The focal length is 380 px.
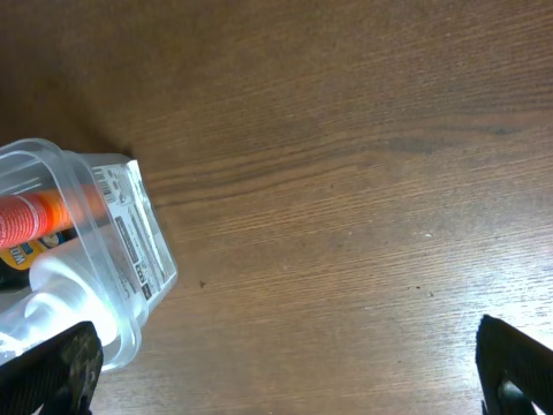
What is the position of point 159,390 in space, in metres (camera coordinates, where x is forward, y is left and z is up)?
(0.328, 0.103, -0.161)

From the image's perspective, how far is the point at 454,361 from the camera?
289 mm

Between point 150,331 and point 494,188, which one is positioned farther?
point 150,331

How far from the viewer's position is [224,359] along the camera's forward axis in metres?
0.313

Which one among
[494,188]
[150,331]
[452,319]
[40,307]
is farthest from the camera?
[150,331]

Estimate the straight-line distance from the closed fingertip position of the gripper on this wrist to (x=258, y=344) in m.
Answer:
0.226

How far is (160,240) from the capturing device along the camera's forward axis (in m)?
0.286

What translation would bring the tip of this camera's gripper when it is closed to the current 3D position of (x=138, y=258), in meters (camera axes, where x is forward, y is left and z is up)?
(0.148, 0.089, 0.001)

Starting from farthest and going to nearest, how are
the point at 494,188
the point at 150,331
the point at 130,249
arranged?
the point at 150,331
the point at 494,188
the point at 130,249

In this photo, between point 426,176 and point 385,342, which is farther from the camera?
point 385,342

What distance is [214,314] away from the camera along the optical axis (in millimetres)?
306

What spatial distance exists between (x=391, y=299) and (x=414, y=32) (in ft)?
0.624

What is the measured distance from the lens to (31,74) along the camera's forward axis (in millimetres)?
286

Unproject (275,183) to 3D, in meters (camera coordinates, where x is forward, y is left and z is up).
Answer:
(0.279, 0.000, 0.018)

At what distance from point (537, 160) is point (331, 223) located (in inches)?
5.77

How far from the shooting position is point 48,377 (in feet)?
0.242

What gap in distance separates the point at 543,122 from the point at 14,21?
1.276 feet

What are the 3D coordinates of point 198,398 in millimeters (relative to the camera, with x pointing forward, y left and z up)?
(324, 68, -166)

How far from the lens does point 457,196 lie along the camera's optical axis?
0.265m

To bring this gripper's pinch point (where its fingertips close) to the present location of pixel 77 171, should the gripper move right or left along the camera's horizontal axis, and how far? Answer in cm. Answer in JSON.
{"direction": "left", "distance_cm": 11.1}

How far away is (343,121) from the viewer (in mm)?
265

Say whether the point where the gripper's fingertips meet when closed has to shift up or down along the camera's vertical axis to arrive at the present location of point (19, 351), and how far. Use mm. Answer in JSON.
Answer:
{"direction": "down", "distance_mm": 32}

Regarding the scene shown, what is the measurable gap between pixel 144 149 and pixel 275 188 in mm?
106

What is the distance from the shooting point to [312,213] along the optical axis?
0.280 m

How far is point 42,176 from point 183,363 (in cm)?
18.9

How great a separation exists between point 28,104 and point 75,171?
134mm

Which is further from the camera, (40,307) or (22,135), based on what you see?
(22,135)
